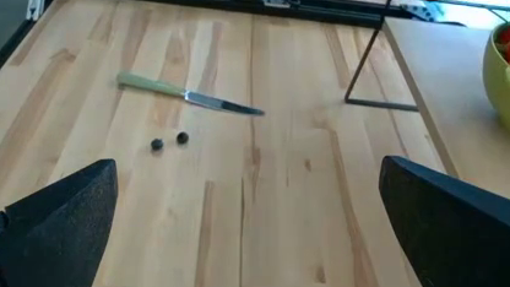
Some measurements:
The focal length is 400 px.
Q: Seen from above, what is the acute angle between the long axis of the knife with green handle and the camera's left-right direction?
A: ~11 degrees
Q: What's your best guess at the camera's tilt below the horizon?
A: ~47 degrees
